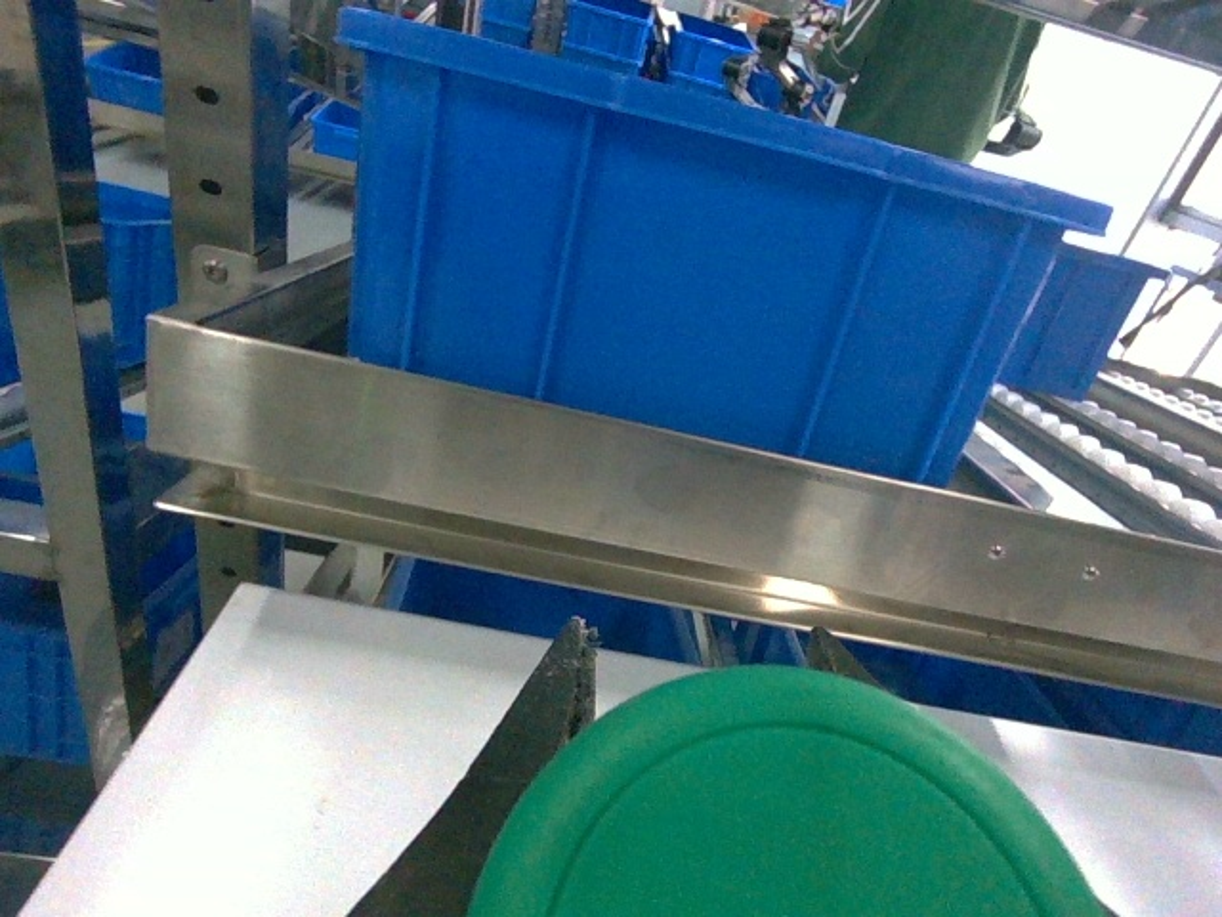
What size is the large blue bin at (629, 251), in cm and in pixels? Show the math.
Actual size ≈ 32.1 cm
Opposite edges: (360, 184), (1009, 346)
Size in pixels = √((1009 - 360)² + (346 - 184)²) = 669 px
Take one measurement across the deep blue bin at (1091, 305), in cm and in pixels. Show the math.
Actual size ≈ 16.8 cm
Opposite edges: (1049, 392), (1115, 256)
Size in pixels = √((1115 - 1049)² + (392 - 256)²) = 151 px
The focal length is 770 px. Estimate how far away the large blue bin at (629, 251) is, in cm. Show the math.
Depth = focal length × actual size / size in pixels = 770 × 32.1 / 669 = 36.9 cm
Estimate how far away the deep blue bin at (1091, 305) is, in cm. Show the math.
Depth = focal length × actual size / size in pixels = 770 × 16.8 / 151 = 85.7 cm
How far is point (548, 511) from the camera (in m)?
0.39
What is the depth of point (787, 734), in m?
0.07
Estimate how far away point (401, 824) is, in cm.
36.2
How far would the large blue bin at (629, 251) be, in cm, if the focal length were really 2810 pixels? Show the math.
Depth = focal length × actual size / size in pixels = 2810 × 32.1 / 669 = 134.8 cm
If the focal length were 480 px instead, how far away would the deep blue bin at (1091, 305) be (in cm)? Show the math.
Depth = focal length × actual size / size in pixels = 480 × 16.8 / 151 = 53.4 cm
